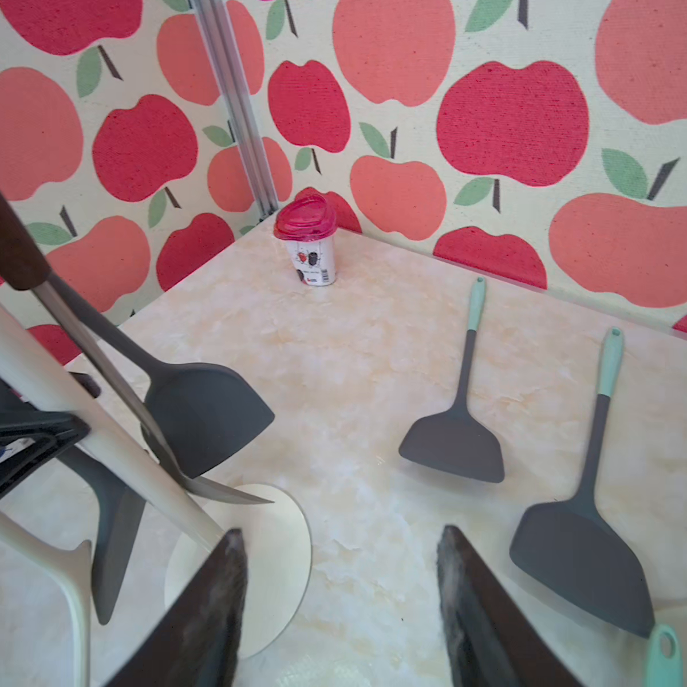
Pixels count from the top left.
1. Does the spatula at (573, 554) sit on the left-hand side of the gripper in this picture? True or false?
False
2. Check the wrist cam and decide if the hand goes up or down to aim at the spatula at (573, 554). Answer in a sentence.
In this camera frame, the fingers aim at the spatula at (573, 554) once they move down.
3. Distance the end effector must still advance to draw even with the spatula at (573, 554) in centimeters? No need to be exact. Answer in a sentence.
The approach depth from the fingertips to the spatula at (573, 554) is about 14 centimeters.
